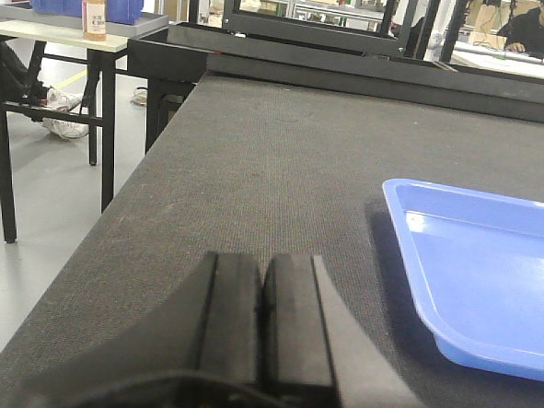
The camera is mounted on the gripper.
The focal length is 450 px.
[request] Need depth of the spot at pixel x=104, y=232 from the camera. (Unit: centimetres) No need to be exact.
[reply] about 38 centimetres
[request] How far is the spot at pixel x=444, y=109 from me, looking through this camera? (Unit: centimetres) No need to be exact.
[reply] about 97 centimetres
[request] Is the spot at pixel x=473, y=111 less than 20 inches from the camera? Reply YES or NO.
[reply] NO
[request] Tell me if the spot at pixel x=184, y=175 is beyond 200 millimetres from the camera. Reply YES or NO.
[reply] YES
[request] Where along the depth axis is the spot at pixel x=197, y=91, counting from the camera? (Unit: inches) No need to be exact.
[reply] about 33 inches
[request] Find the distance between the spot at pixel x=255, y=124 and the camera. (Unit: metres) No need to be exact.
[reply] about 0.72 metres
